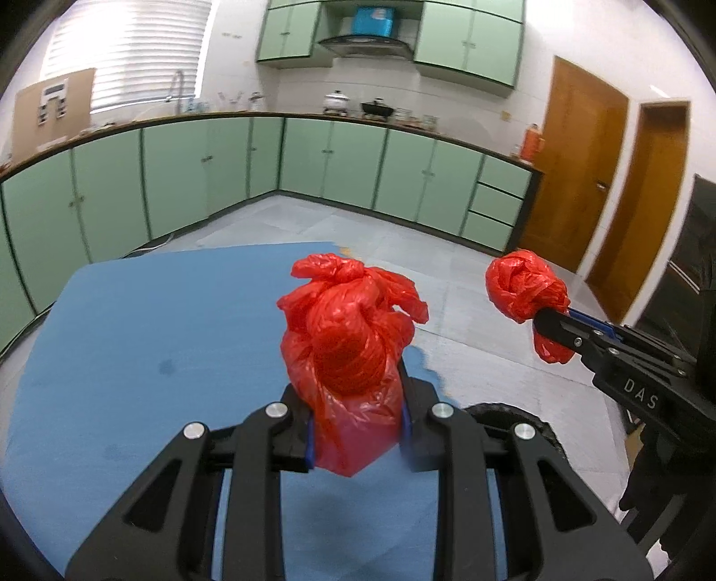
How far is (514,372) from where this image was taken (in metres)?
1.010

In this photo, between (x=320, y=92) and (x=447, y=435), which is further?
(x=320, y=92)

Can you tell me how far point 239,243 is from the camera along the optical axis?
4.977 ft

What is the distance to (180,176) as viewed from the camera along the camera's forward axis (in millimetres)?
1282

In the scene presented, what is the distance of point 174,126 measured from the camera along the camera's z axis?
1068 mm

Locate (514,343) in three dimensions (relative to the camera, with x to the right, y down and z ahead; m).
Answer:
(0.741, 0.241, 1.172)

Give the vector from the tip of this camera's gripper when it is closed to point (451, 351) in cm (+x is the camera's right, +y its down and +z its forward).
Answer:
(36.8, 20.2, 94.2)

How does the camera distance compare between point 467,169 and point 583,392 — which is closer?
point 583,392

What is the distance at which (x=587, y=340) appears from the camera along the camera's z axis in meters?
0.113

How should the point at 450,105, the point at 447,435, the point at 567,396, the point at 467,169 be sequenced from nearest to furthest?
the point at 447,435
the point at 567,396
the point at 467,169
the point at 450,105

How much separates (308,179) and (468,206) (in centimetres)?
133.7

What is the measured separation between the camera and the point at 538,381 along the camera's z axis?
0.972 metres

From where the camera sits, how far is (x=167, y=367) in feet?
0.748

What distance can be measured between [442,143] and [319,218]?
107.6 centimetres

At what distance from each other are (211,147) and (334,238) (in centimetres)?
105.2

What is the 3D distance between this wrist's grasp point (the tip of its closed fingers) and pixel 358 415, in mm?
43

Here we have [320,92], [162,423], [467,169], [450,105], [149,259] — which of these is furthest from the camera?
[320,92]

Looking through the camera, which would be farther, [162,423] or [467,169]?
[467,169]

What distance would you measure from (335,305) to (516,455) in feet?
0.249

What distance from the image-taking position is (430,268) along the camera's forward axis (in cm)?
163.4

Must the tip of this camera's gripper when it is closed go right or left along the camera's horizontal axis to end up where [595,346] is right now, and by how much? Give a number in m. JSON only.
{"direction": "right", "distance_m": 0.128}

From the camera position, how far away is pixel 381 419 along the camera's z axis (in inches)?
3.50

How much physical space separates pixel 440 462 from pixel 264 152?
238.8cm

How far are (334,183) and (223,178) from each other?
2.992 ft

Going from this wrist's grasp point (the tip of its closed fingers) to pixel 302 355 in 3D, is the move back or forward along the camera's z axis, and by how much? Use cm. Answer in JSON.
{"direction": "back", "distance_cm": 3.5}

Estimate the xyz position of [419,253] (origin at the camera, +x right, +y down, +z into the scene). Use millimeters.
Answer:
(386, -261, 1782)

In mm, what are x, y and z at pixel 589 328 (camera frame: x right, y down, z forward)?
(131, 20, 118)
